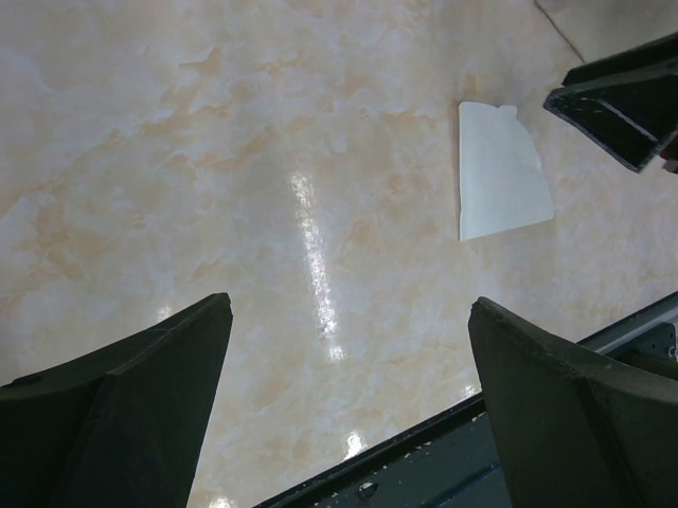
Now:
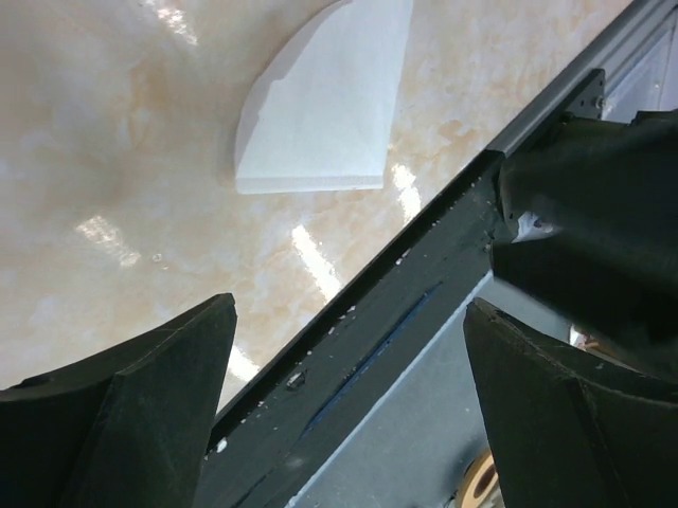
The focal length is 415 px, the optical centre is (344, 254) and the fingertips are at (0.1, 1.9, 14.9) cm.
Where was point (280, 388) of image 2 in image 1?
[353, 489]
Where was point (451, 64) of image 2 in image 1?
[538, 278]
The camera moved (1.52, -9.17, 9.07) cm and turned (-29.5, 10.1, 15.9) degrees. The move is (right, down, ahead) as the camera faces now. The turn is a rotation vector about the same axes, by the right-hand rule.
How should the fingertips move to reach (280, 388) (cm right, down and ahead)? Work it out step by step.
Same point in image 1: (353, 489)
Lens distortion: small
Corrected for the turn = (353, 489) rotated by (29.5, -10.1, -15.9) degrees = (311, 256)
Disparity in y = 256 - 388 = -132 px
Pixels from centre = 256 - 254 = 2 px
Depth = (focal length * move down - pixels from centre * move ahead) / disparity = (415 * (-9.17) - 2 * 9.07) / (-132) = (-3805.55 - 18.14) / (-132) = -3823.69 / (-132) = 29.0 cm
Right of the camera = (x - centre x) * depth / focal length = (280 - 344) * 29.0 / 415 = -4.5 cm
Down from the camera = (y - centre y) * depth / focal length = (388 - 254) * 29.0 / 415 = 9.4 cm
Offset = (right, down, depth) - fingertips = (-4.5, 9.4, 29.0) - (0.1, 1.9, 14.9) = (-4.6, 7.5, 14.1) cm
Is that point where the fingertips would close? no
